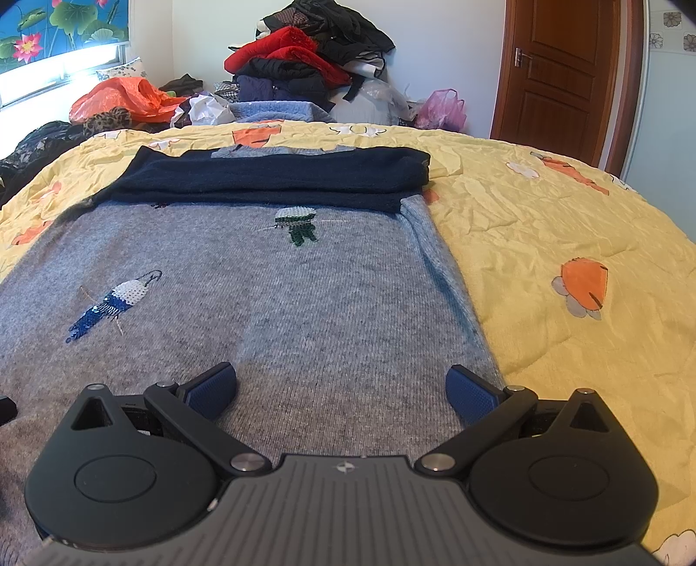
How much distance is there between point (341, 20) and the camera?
139.8cm

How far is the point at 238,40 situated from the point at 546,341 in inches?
110.96

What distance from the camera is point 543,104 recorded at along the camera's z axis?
5.466 feet

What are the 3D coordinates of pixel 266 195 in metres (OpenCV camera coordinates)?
(-0.072, -0.088, 0.287)

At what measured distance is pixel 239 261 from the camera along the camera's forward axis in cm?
21.3

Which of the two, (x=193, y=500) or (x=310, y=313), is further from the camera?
(x=310, y=313)

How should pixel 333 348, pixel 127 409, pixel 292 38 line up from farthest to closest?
pixel 292 38 > pixel 333 348 > pixel 127 409

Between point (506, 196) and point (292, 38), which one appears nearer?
point (506, 196)

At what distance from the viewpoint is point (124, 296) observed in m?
0.179

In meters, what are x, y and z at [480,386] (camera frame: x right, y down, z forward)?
(0.047, 0.033, 0.101)

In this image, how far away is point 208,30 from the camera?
1.852m

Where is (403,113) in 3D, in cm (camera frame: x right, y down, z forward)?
(35.7, -107.1, 172.7)

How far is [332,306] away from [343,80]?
1840 millimetres

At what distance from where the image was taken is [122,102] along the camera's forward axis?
703 mm

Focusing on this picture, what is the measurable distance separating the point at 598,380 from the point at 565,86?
8.093 ft

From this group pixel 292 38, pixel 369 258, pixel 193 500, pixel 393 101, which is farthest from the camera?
pixel 393 101

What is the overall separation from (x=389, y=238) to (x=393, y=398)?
138 mm

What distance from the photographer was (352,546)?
3.6 cm

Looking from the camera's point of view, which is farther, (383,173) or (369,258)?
(383,173)

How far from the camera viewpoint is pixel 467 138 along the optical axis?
56.2 centimetres

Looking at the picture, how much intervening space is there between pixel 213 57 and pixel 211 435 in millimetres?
2960

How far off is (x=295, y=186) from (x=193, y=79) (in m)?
2.831

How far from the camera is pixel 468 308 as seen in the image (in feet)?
0.548
